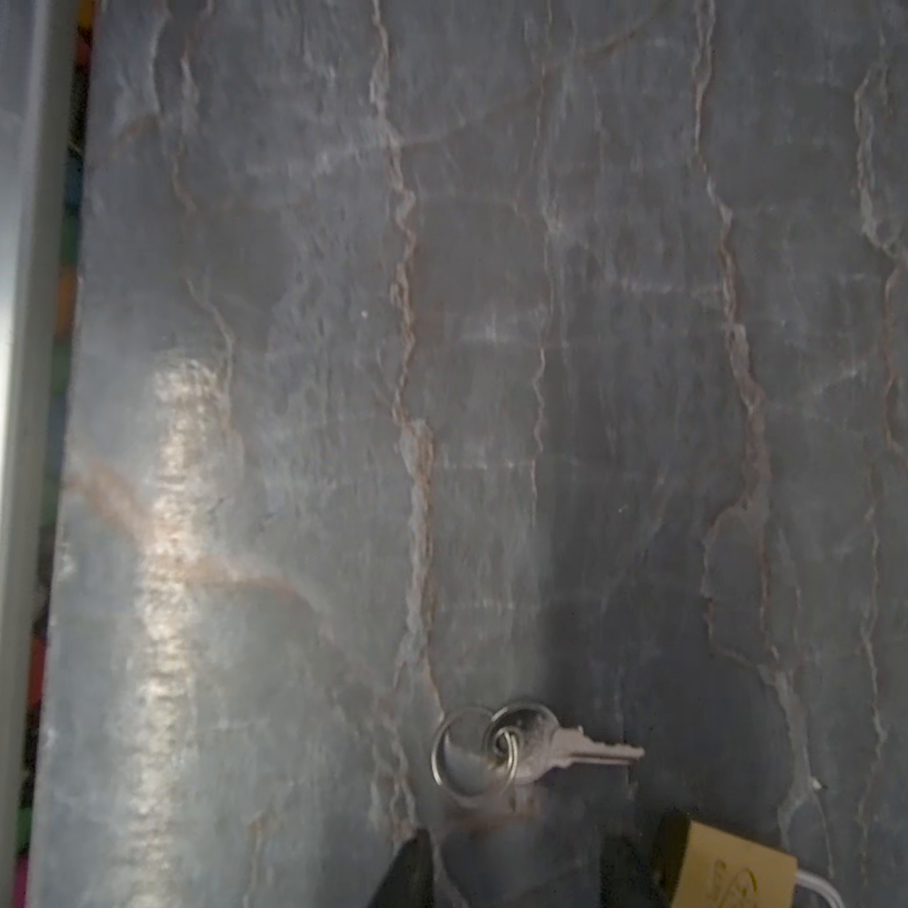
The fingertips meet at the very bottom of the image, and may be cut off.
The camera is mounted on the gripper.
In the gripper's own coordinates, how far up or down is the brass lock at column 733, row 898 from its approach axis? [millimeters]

Down: 21 millimeters.

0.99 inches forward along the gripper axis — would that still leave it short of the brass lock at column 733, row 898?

No.

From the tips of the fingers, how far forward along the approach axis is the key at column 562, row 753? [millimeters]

27 millimeters.

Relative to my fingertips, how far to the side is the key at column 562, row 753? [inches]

Right: 0.4 inches.

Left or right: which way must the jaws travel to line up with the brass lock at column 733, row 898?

Right.

